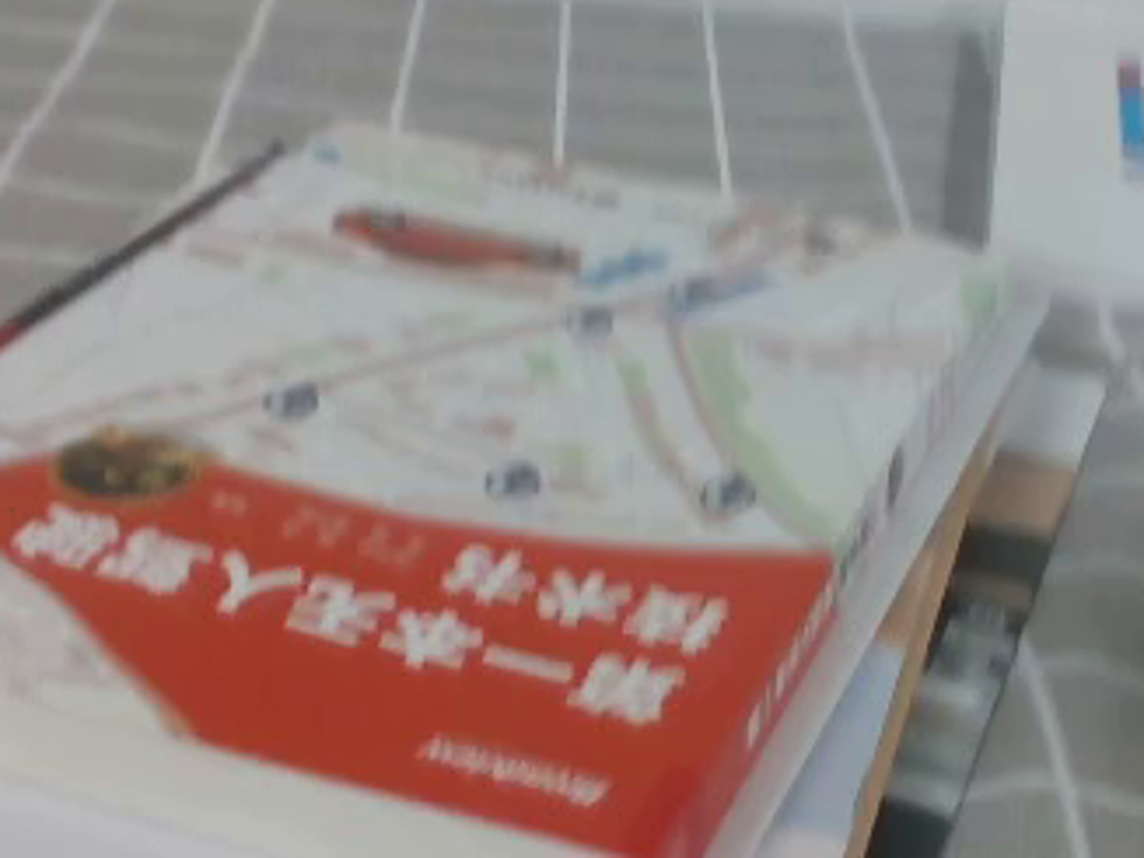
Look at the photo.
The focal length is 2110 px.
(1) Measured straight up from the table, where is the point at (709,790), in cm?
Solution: 2.7 centimeters
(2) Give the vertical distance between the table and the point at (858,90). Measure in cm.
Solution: 0.0 centimeters
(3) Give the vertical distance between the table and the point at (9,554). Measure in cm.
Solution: 2.8 centimeters
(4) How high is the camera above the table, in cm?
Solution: 23.0 centimeters
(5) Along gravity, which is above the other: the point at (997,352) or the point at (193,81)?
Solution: the point at (997,352)
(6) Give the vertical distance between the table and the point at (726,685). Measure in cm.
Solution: 3.1 centimeters
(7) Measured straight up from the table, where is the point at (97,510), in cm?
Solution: 2.9 centimeters
